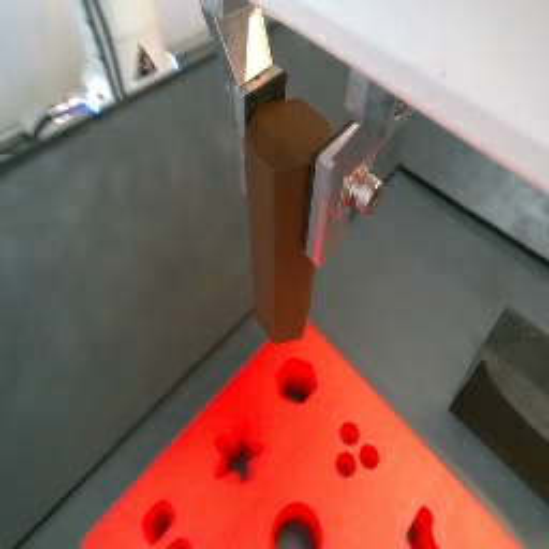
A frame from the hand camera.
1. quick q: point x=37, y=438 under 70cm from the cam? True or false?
True
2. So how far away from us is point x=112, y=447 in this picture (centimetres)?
32.4cm
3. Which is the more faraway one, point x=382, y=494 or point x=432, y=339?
Point x=432, y=339
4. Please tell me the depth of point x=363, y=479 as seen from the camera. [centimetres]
26.4cm
